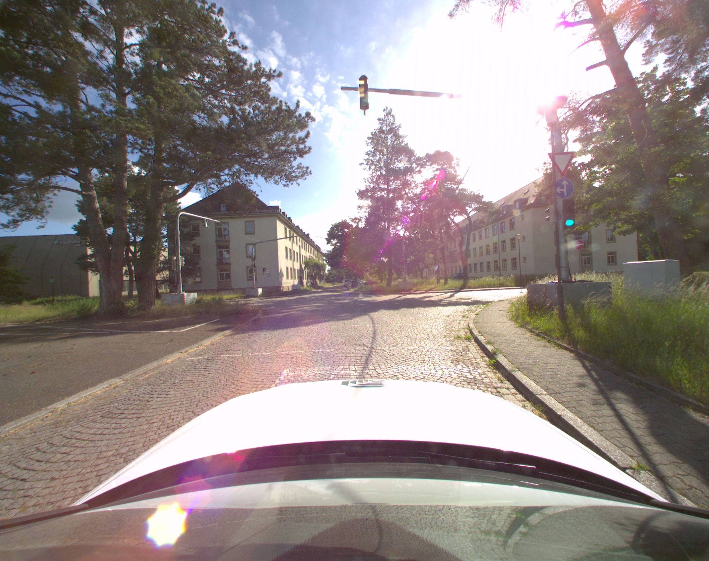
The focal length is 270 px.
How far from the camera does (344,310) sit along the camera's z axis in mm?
13284

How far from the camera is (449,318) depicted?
9.70m

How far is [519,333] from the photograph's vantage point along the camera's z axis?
253 inches

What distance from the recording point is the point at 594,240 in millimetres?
41826

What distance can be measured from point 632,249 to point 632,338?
54.5 metres

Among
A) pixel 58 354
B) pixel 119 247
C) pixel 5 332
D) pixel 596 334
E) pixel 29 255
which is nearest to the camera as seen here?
pixel 596 334

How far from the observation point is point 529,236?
140 ft

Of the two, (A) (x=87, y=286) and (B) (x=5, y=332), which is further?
(A) (x=87, y=286)

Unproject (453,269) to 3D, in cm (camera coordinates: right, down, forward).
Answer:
(2678, -252, 7533)

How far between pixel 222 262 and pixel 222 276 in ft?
7.31

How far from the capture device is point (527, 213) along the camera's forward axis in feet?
142

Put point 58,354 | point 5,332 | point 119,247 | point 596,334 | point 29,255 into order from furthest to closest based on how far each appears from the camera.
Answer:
1. point 29,255
2. point 119,247
3. point 5,332
4. point 58,354
5. point 596,334

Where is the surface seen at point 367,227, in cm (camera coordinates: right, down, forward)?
(109, -675, 3508)

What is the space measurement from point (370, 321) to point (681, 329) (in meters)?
7.19

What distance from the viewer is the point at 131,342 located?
24.1ft

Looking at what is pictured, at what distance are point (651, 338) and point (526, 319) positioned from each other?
351 centimetres

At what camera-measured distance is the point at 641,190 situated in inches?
360

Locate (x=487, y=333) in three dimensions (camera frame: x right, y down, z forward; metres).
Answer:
(3.23, 1.35, 6.69)

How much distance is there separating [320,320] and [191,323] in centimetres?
523

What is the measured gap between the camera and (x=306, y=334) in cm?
756

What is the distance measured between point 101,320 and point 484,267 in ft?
198

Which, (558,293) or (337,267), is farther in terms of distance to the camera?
(337,267)

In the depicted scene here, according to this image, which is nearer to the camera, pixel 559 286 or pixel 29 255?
pixel 559 286
